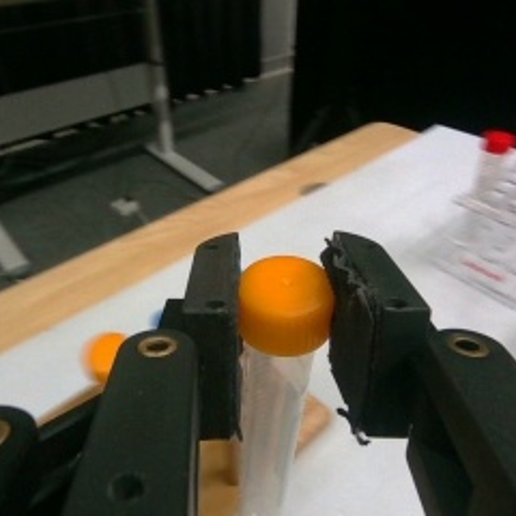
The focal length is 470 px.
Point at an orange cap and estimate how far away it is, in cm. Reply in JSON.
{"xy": [287, 291], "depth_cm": 9.4}
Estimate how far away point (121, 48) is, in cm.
201.0
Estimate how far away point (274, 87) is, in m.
2.680
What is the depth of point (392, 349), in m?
0.075
